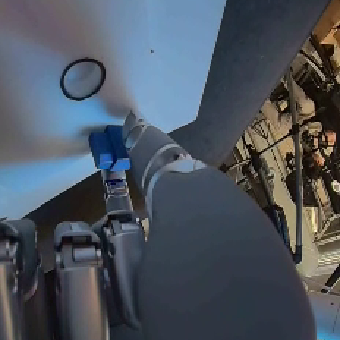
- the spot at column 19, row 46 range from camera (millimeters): 55
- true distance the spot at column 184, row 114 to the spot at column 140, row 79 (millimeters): 73
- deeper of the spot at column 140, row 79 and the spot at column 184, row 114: spot at column 184, row 114
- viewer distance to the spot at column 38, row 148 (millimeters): 106
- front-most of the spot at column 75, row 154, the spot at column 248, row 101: spot at column 75, row 154
